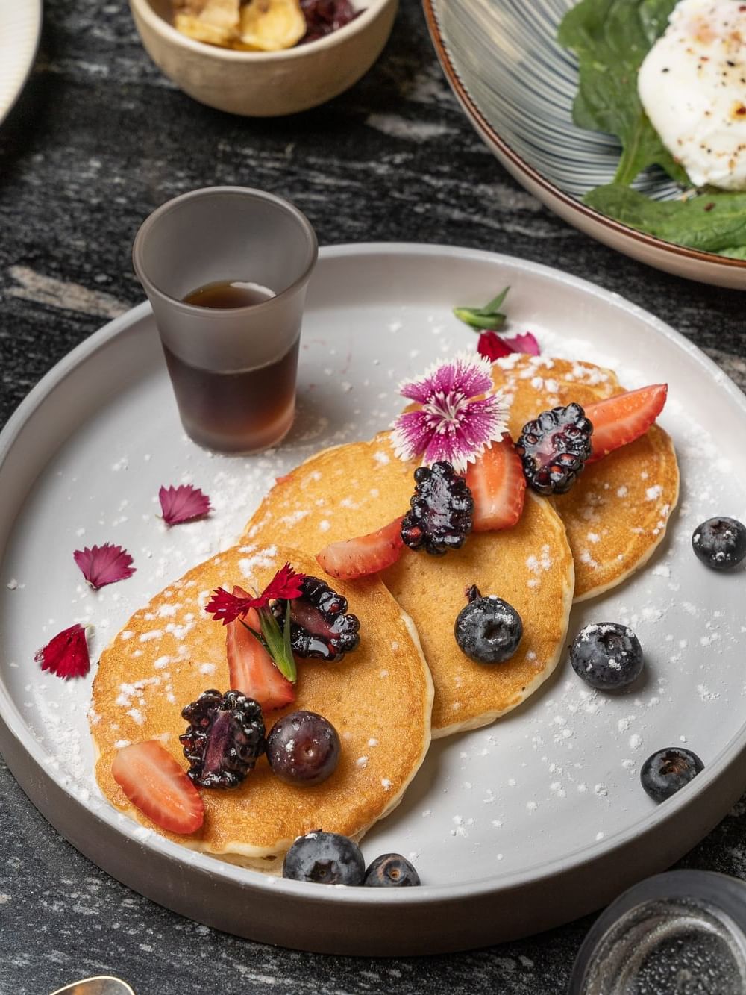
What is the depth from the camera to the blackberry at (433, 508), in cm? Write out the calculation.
Opposite edges: (437, 462), (437, 555)
Real size across the view ≈ 2.7 cm
Apparent size = 555 − 462 = 93 px
Focal length ≈ 1820 px
Depth = focal length × real size ÷ apparent size = 1820 × 2.7 ÷ 93 = 52.8 cm
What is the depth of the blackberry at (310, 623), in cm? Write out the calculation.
Opposite edges: (305, 576), (350, 652)
Real size across the view ≈ 2.4 cm
Apparent size = √((350 − 305)² + (652 − 576)²) = 88 px
Depth = focal length × real size ÷ apparent size = 1820 × 2.4 ÷ 88 = 49.6 cm
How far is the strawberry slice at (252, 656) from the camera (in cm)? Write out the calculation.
Opposite edges: (229, 623), (273, 710)
Real size across the view ≈ 2.7 cm
Apparent size = √((273 − 229)² + (710 − 623)²) = 97 px
Depth = focal length × real size ÷ apparent size = 1820 × 2.7 ÷ 97 = 50.7 cm
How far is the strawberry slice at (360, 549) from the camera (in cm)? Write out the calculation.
Opposite edges: (317, 561), (401, 528)
Real size across the view ≈ 2.6 cm
Apparent size = √((401 − 317)² + (561 − 528)²) = 90 px
Depth = focal length × real size ÷ apparent size = 1820 × 2.6 ÷ 90 = 52.6 cm
